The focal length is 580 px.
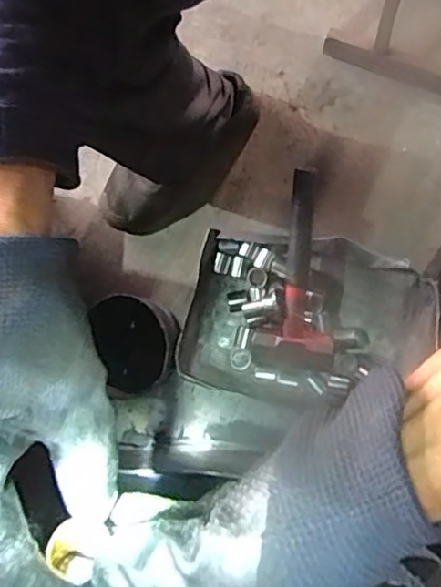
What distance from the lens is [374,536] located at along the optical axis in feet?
0.75

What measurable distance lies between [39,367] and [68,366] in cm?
1.2

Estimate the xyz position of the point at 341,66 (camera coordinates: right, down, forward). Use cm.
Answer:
(17.4, -32.6, 76.5)

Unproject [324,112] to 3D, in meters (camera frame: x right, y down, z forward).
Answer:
(0.150, -0.260, 0.776)

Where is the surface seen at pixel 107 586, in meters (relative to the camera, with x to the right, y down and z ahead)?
(-0.042, 0.110, 0.266)

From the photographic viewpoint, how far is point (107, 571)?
26.6 cm

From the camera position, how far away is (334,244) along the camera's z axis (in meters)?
0.73

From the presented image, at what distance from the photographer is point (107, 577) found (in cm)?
26.6

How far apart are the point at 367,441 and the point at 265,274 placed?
0.52 meters

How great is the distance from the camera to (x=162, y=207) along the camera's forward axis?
782 mm

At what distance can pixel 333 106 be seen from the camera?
0.77m

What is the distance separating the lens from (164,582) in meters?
0.25

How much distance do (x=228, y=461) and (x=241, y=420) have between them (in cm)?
4.8

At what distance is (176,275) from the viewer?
801mm

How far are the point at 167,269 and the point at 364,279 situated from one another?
265 mm

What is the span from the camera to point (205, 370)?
0.79 m

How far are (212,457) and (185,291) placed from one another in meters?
0.20

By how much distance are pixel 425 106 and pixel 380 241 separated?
0.21 metres
